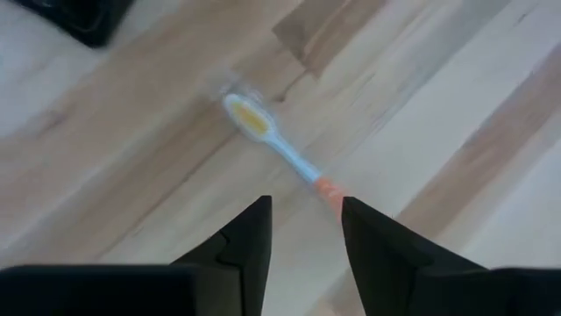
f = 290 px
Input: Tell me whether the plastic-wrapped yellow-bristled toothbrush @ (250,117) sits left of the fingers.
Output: yes
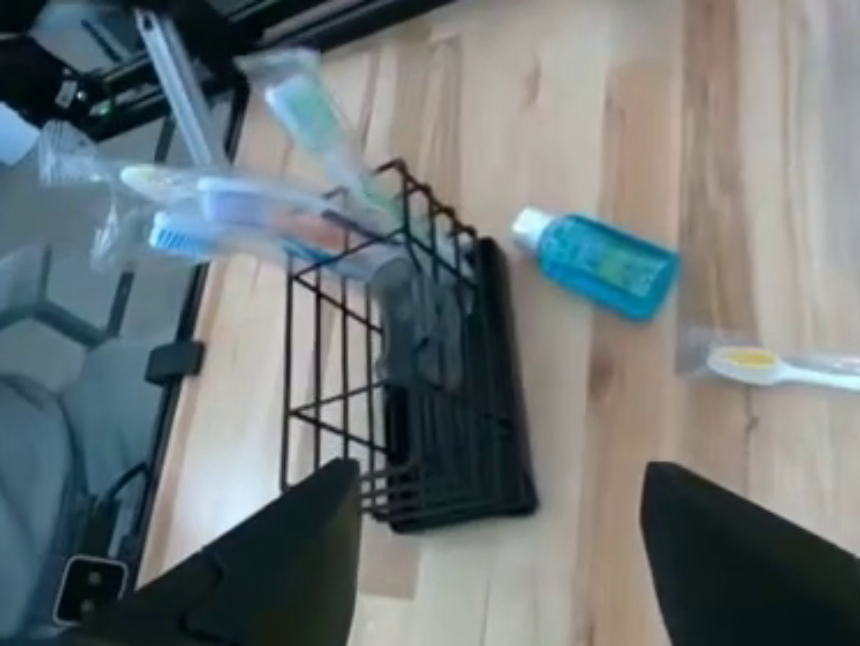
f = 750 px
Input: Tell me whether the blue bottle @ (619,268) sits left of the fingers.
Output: no
